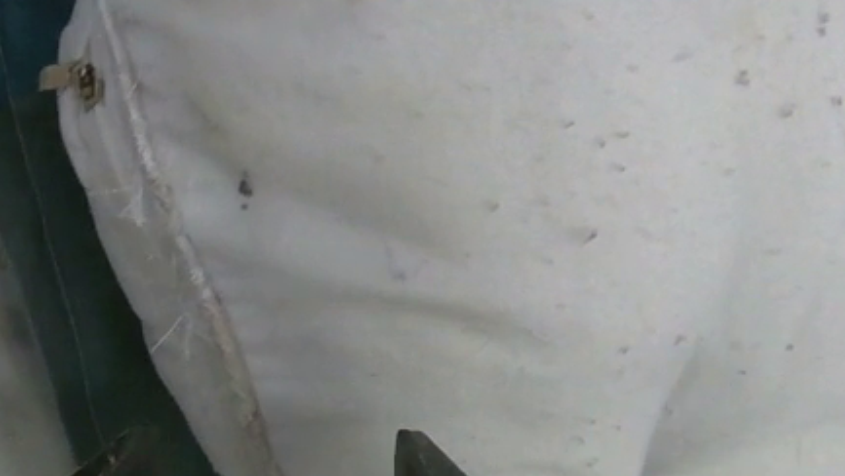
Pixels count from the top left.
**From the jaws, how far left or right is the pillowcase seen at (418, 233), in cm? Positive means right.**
2.6

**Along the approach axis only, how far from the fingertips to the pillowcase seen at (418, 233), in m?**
0.030

